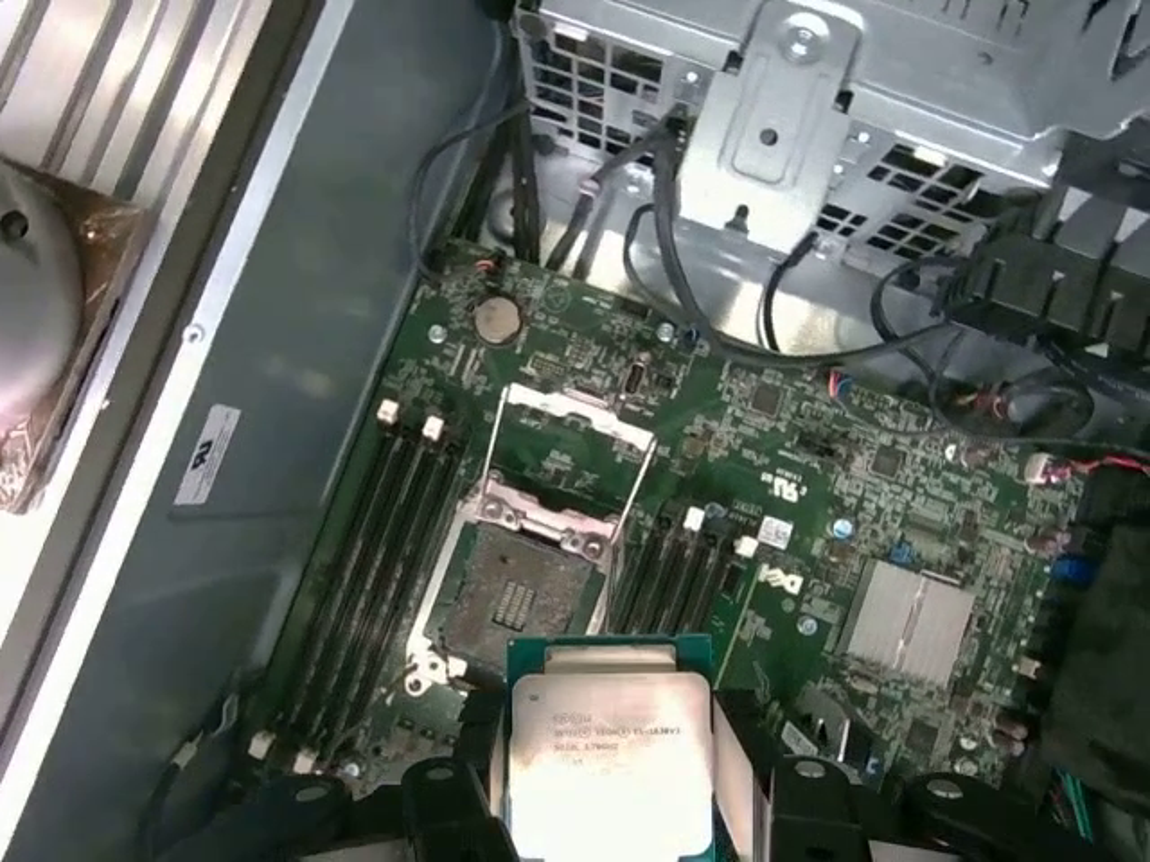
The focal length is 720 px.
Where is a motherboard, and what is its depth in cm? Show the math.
Location: (565, 471)
Edge pixels: (336, 490), (998, 715)
Size in pixels = √((998 - 336)² + (715 - 490)²) = 699 px
Actual size ≈ 30.0 cm
Depth = focal length · actual size / size in pixels = 720 · 30.0 / 699 = 30.9 cm
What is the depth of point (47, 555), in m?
0.16
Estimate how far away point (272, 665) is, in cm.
30.7
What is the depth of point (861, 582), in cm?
30.2
